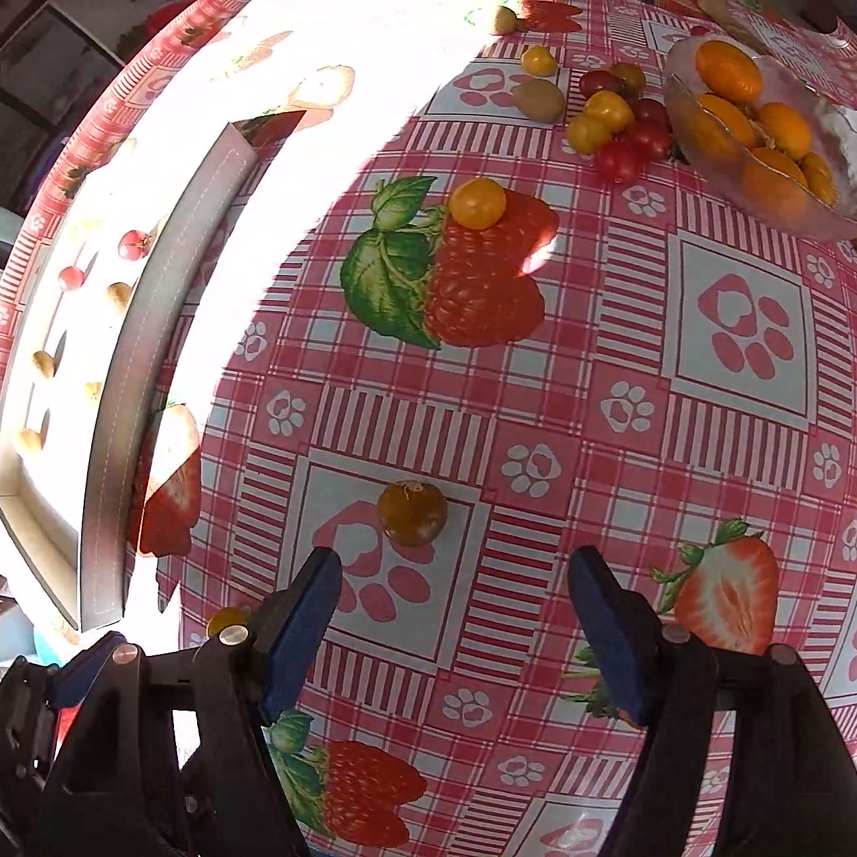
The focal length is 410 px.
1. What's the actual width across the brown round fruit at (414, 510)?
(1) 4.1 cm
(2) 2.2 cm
(2)
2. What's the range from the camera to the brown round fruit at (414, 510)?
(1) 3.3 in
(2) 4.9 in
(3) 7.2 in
(2)
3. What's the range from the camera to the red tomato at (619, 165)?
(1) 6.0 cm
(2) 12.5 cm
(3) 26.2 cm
(2)
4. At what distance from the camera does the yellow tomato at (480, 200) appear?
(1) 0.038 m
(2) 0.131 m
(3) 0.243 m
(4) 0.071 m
(2)
